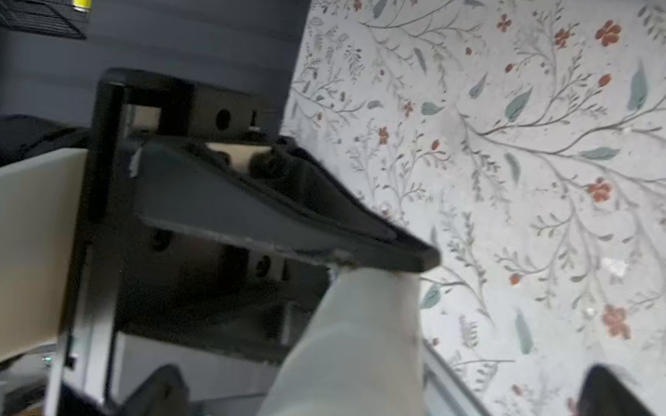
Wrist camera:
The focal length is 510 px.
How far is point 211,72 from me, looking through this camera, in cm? 75.1cm
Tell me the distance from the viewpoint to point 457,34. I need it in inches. 17.0in
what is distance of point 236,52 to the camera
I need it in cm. 75.2cm
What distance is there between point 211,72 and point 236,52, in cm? 4.5cm
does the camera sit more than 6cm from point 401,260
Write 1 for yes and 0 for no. 1
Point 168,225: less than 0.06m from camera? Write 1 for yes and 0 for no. 0
